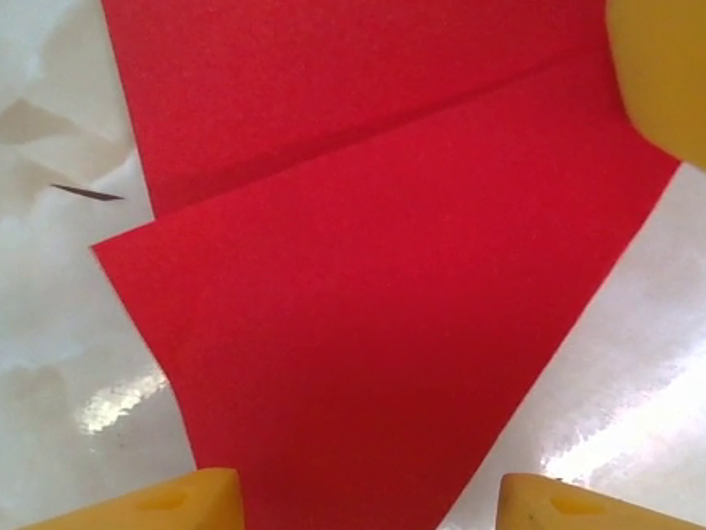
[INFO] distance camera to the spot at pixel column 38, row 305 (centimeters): 11.8
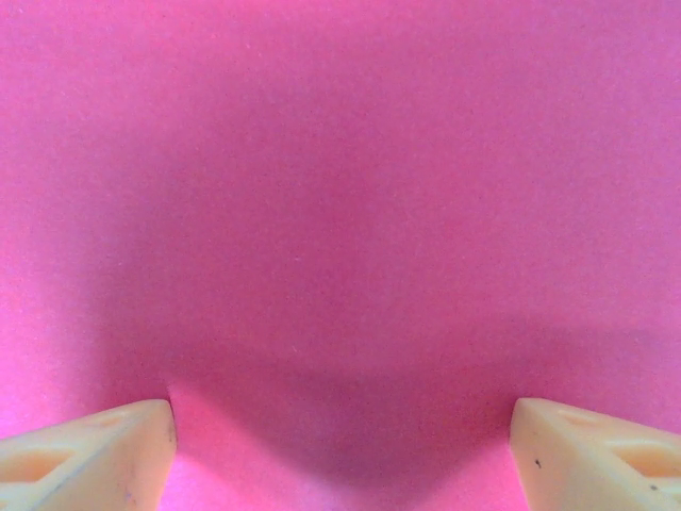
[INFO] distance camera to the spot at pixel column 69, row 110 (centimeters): 7.2
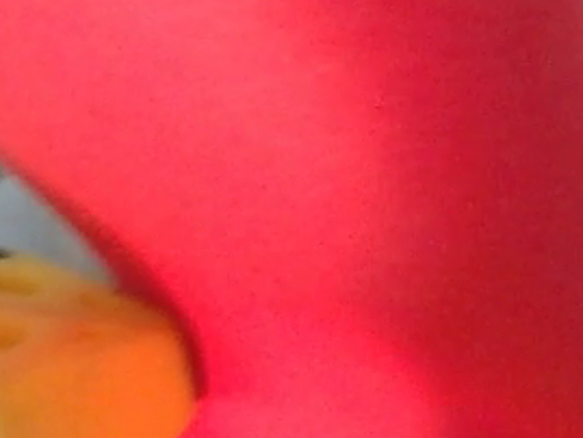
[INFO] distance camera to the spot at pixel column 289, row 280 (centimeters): 11.0
